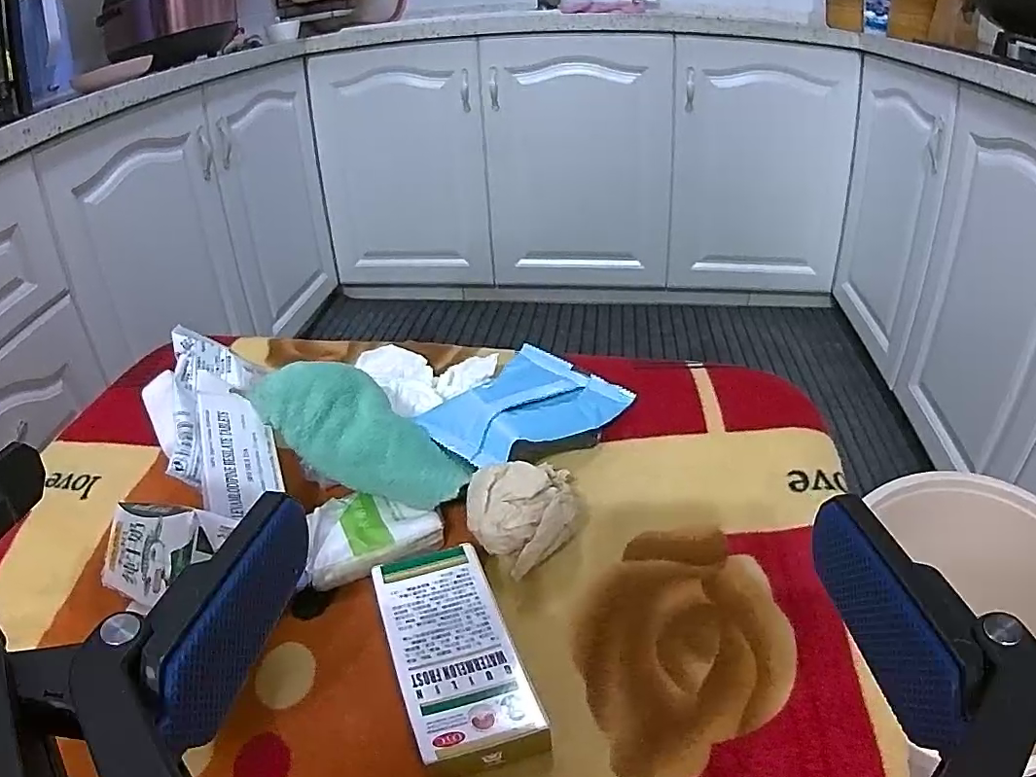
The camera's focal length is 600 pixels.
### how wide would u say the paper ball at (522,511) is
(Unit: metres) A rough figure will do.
Around 0.06 metres.

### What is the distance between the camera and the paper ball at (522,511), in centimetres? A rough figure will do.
Around 28 centimetres.

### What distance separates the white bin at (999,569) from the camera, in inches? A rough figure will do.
Around 15 inches.

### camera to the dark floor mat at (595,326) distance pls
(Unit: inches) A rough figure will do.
Around 60 inches.

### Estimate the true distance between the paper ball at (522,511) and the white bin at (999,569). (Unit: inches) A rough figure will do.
Around 17 inches.

